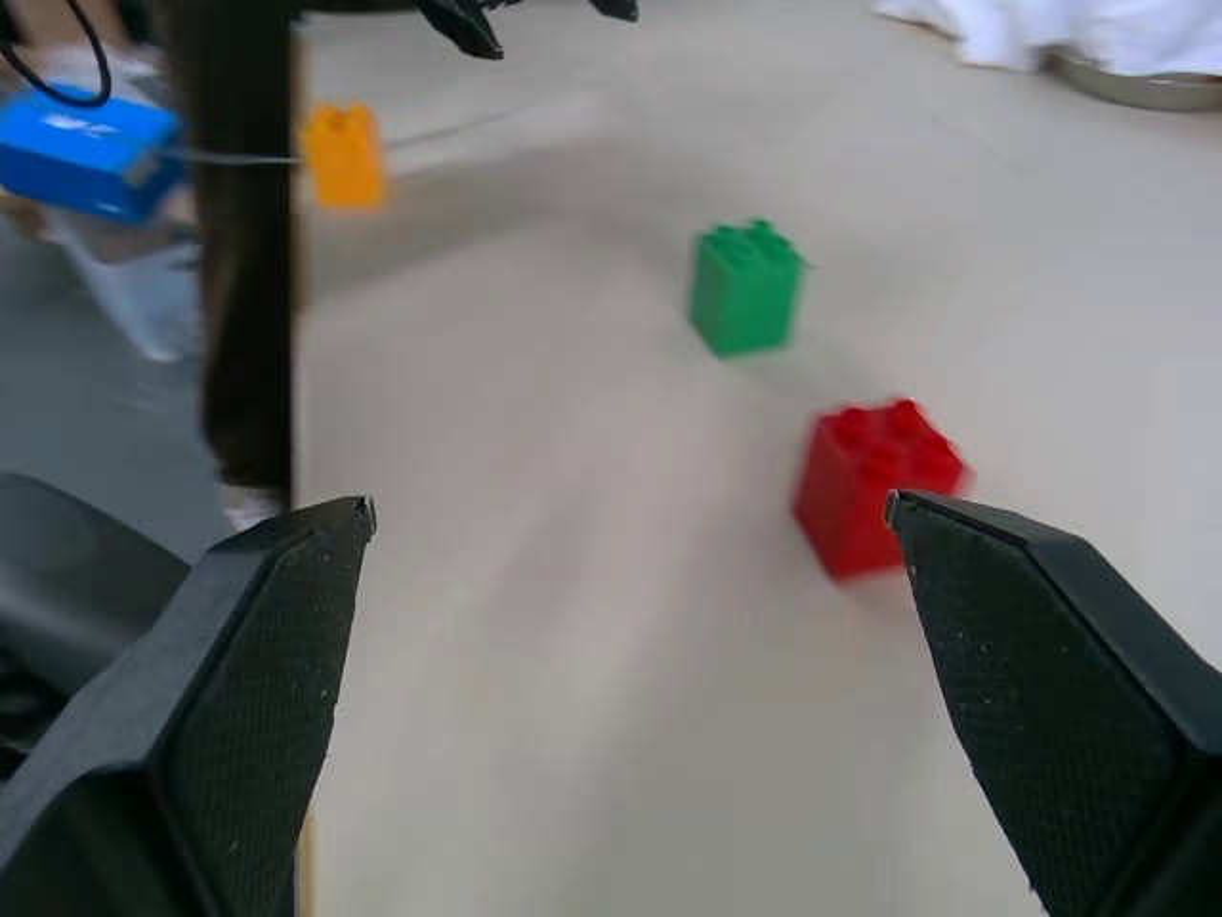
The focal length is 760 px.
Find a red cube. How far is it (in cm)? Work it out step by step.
Location: (871, 486)
Opposite edges: (806, 537), (935, 427)
Apparent size = sqrt((935 - 806)^2 + (537 - 427)^2) = 170 px
Actual size: about 4.6 cm
Depth = focal length * actual size / apparent size = 760 * 4.6 / 170 = 20.6 cm
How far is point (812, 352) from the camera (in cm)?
29.0
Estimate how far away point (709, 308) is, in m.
0.285
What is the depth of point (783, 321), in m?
0.285
